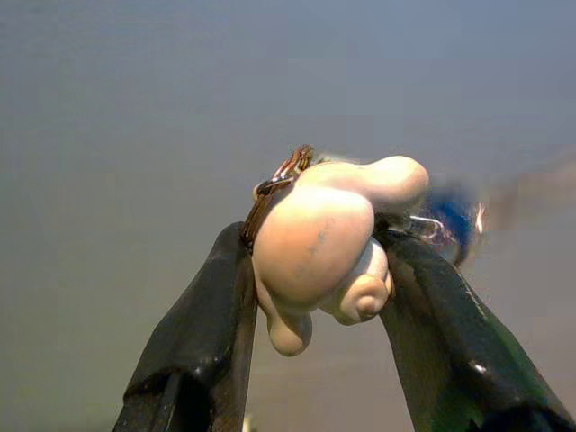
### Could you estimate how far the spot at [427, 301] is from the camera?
Close to 6.8 cm.

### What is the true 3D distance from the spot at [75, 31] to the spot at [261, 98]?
About 10.0 cm, straight-line.

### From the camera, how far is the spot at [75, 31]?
18.6 cm.

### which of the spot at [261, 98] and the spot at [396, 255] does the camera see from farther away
the spot at [261, 98]

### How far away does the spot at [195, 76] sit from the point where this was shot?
19.8 cm or so.

